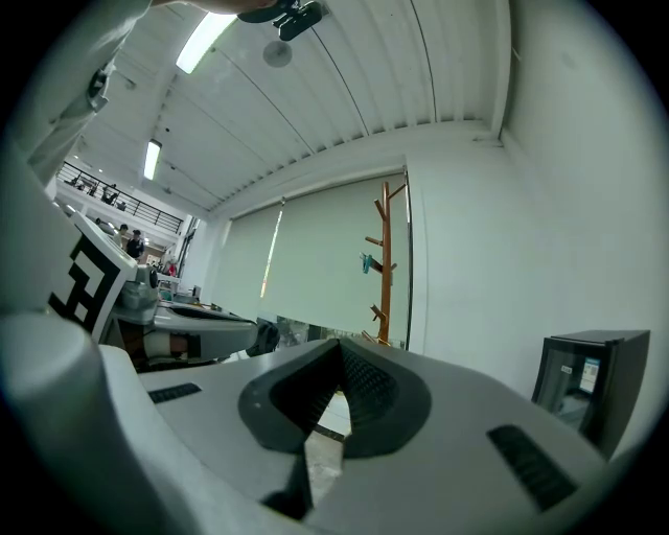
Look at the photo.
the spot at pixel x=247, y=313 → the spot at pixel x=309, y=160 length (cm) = 230.6
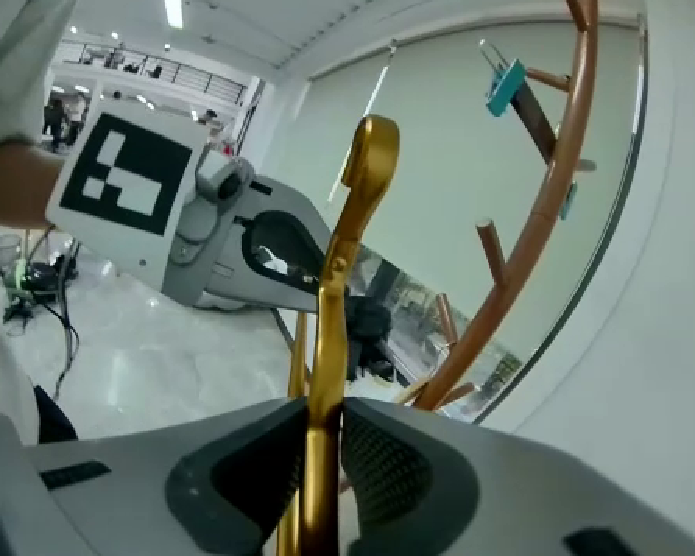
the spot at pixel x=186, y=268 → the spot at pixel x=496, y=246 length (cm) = 27.1
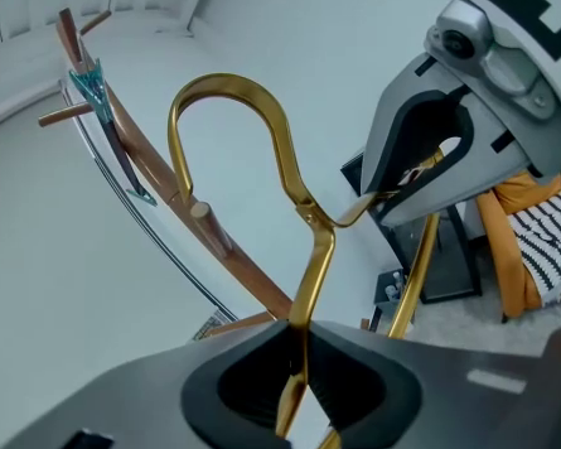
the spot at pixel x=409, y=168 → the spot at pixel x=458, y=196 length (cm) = 5.7
